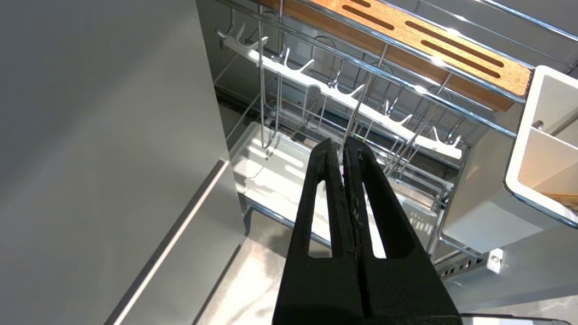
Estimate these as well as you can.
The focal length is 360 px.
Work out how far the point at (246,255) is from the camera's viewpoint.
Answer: Around 83.8 cm
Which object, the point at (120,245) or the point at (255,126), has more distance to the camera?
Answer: The point at (255,126)
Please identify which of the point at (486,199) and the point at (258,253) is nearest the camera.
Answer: The point at (486,199)
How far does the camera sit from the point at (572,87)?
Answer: Around 34.4 cm
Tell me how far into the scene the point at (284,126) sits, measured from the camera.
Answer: Around 79.4 cm
